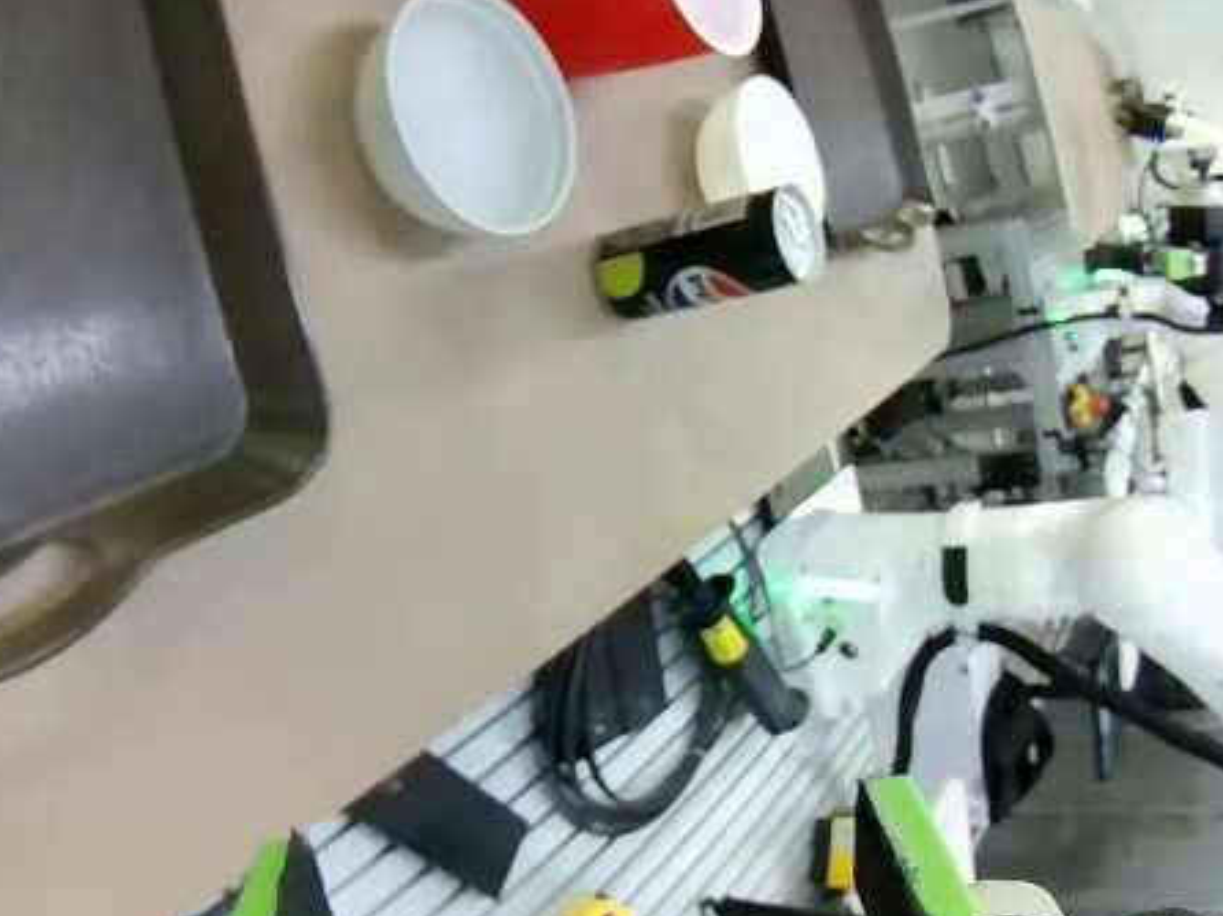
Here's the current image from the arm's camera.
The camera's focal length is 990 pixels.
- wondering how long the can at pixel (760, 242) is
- Roughly 11.8 cm.
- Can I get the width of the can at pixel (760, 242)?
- Maybe 4.4 cm.
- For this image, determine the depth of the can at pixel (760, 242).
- Close to 44.8 cm.
